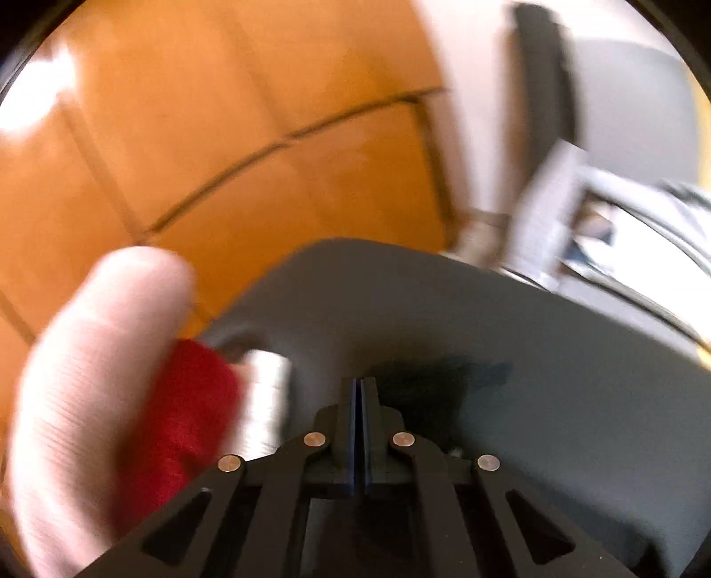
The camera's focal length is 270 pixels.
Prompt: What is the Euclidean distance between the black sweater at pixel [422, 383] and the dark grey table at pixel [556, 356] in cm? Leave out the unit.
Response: 11.4

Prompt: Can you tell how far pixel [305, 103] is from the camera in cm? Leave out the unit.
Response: 50.1

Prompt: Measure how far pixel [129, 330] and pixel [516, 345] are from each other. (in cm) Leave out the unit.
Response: 27.8

